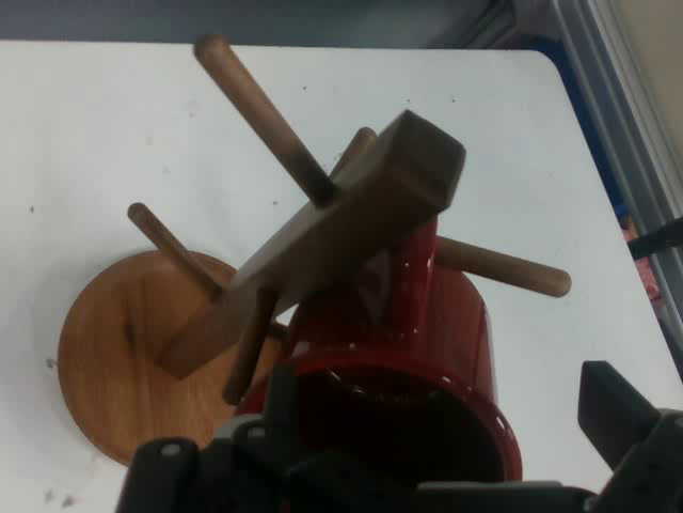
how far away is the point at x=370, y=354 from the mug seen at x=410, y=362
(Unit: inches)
0.5 inches.

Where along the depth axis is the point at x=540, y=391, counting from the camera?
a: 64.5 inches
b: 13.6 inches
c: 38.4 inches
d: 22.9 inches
d

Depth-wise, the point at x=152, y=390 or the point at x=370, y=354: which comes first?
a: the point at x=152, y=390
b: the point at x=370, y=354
b

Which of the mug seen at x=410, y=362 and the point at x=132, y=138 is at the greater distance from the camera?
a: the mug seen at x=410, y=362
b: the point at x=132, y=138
b

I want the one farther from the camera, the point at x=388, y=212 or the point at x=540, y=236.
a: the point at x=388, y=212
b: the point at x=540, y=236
b

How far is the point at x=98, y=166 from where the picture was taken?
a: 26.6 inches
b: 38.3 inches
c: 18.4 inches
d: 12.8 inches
c

